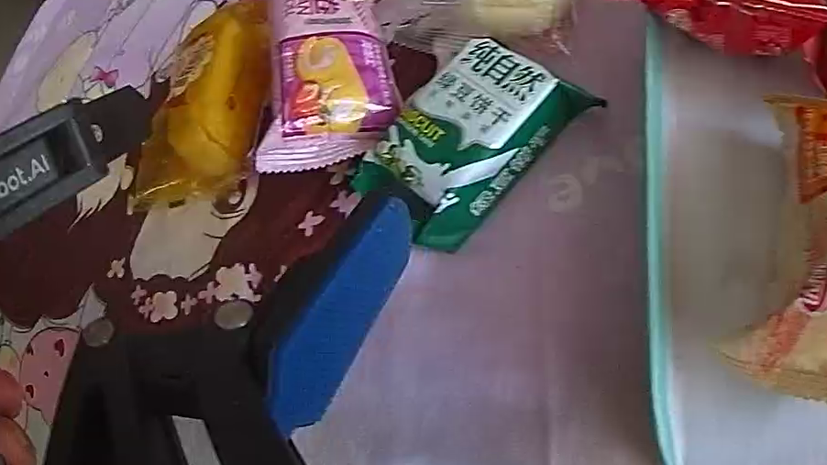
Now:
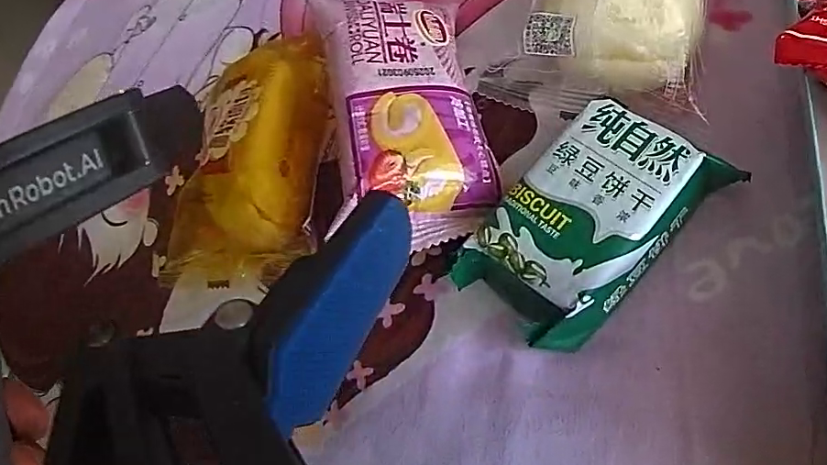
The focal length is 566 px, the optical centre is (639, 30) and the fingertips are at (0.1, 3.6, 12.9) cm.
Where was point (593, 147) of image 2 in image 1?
[467, 74]
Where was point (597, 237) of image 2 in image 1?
[462, 145]
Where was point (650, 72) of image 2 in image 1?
[525, 17]
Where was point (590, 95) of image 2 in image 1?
[474, 36]
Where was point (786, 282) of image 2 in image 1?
[635, 196]
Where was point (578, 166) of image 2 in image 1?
[454, 90]
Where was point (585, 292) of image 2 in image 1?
[449, 190]
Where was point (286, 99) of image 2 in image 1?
[235, 49]
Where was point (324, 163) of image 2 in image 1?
[266, 103]
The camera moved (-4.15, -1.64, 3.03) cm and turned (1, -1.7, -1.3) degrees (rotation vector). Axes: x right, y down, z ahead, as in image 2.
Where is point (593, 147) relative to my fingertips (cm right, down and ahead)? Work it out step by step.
Same point in image 1: (467, 74)
Lens distortion: small
With the camera's turn undone = (467, 74) rotated by (-1, 1.7, 1.3) degrees = (484, 80)
Disparity in x = 484 - 593 = -109 px
Pixels from centre = 484 - 639 = -155 px
Depth = (focal length * move right - pixels from centre * move ahead) / disparity = (566 * (-4.15) - (-155) * 3.03) / (-109) = (-2348.9 - (-469.65)) / (-109) = -1879.25 / (-109) = 17.2 cm
Right of the camera = (x - centre x) * depth / focal length = (593 - 639) * 17.2 / 566 = -1.4 cm
Down from the camera = (y - centre y) * depth / focal length = (147 - 30) * 17.2 / 566 = 3.6 cm
Offset = (right, down, depth) - fingertips = (-1.4, 3.6, 17.2) - (0.1, 3.6, 12.9) = (-1.5, 0.0, 4.3) cm
Is that point where the fingertips would close? no
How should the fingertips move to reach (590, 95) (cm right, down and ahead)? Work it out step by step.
Same point in image 1: (474, 36)
Lens distortion: small
With the camera's turn undone = (474, 36) rotated by (-1, 1.7, 1.3) degrees = (492, 42)
Disparity in x = 492 - 590 = -98 px
Pixels from centre = 492 - 639 = -147 px
Depth = (focal length * move right - pixels from centre * move ahead) / disparity = (566 * (-4.15) - (-147) * 3.03) / (-98) = (-2348.9 - (-445.41)) / (-98) = -1903.49 / (-98) = 19.4 cm
Right of the camera = (x - centre x) * depth / focal length = (590 - 639) * 19.4 / 566 = -1.7 cm
Down from the camera = (y - centre y) * depth / focal length = (95 - 30) * 19.4 / 566 = 2.2 cm
Offset = (right, down, depth) - fingertips = (-1.7, 2.2, 19.4) - (0.1, 3.6, 12.9) = (-1.8, -1.4, 6.5) cm
Is that point where the fingertips would close? no
